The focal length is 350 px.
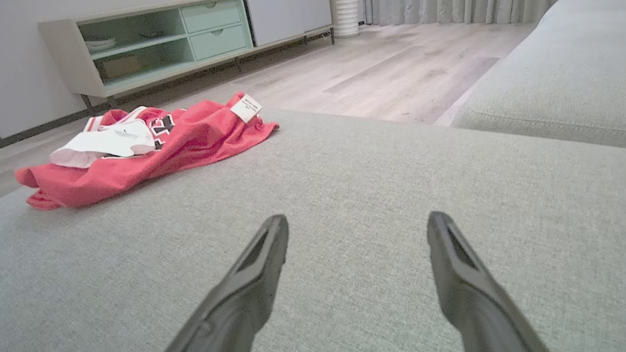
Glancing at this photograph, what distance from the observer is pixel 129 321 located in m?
0.233

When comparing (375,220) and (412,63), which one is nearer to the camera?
(375,220)

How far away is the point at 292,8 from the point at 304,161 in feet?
8.492

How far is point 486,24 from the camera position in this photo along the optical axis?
314.6 centimetres

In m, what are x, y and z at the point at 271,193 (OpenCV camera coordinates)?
(-0.037, 0.016, 0.320)

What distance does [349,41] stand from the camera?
124.85 inches

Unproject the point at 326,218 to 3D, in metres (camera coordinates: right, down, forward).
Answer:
(0.011, 0.034, 0.273)

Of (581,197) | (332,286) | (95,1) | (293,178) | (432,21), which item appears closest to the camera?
(332,286)

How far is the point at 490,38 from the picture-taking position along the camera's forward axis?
8.506 feet

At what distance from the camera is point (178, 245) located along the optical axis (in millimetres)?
284

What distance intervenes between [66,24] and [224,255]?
6.311 ft

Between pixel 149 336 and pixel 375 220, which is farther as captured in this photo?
pixel 375 220

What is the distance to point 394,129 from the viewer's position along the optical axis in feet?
1.409

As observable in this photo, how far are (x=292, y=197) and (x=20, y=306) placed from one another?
220mm

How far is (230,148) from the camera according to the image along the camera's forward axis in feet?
1.345

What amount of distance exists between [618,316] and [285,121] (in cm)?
42.3

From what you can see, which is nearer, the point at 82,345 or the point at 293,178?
the point at 82,345

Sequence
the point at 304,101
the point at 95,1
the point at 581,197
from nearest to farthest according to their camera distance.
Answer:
1. the point at 581,197
2. the point at 304,101
3. the point at 95,1

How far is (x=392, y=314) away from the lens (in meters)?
0.188

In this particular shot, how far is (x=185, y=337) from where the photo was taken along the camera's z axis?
0.069 meters

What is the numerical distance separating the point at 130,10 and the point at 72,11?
1.070 ft

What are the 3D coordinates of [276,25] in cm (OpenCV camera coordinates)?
(-25.2, -106.6, 256.1)

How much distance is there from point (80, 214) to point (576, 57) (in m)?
0.826
